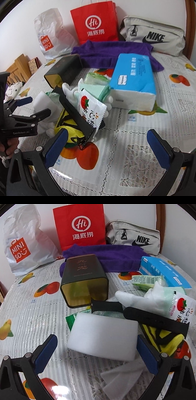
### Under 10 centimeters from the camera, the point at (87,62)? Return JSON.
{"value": false}

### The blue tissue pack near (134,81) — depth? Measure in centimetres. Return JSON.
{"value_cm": 15.5}

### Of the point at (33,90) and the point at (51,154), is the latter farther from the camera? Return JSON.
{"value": false}

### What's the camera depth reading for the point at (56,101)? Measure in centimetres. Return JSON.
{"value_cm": 23.8}

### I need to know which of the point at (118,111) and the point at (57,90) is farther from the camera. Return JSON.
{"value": "point at (57,90)"}

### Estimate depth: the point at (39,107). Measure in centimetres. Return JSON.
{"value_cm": 19.3}

